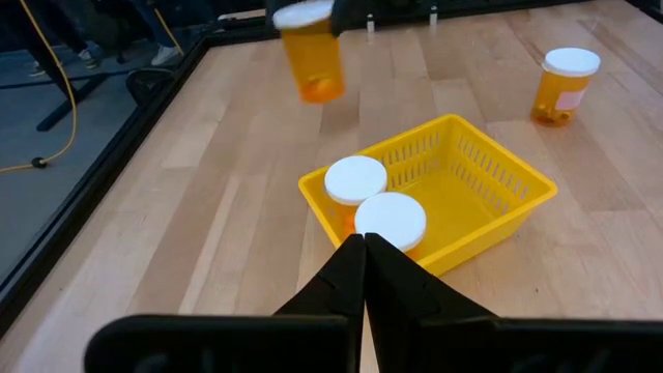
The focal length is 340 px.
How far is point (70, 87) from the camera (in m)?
2.735
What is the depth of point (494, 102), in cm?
39.2
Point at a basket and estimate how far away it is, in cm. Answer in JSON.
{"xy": [478, 188], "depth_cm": 28.7}
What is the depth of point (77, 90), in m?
2.791
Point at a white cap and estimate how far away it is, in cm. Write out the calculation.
Position in the image: (390, 216)
Edge pixels: (360, 205), (425, 232)
Apparent span = √((425 − 360)² + (232 − 205)²) = 70 px
Physical span ≈ 4.3 cm
Distance from the camera = focal length × physical span ÷ apparent span = 340 × 4.3 ÷ 70 = 20.9 cm
